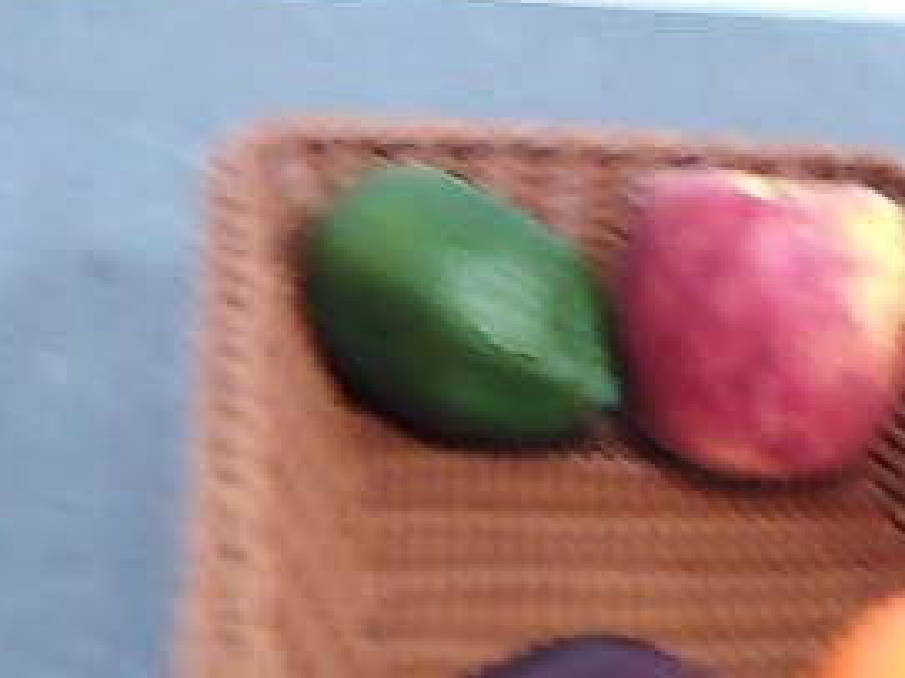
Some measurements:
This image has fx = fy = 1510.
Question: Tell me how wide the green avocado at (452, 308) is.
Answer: Something like 5.8 centimetres.

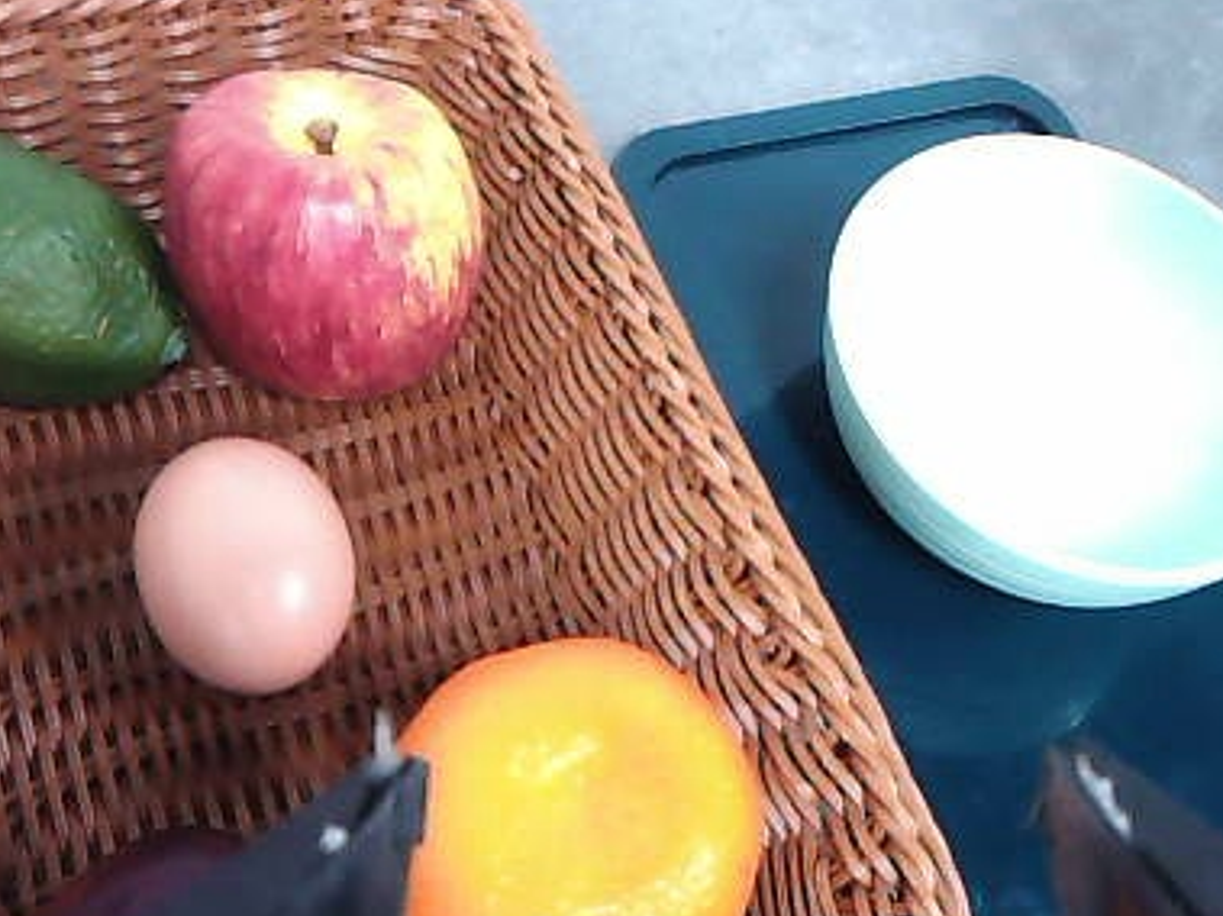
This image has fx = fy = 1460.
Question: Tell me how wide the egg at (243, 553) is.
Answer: Something like 4.3 centimetres.

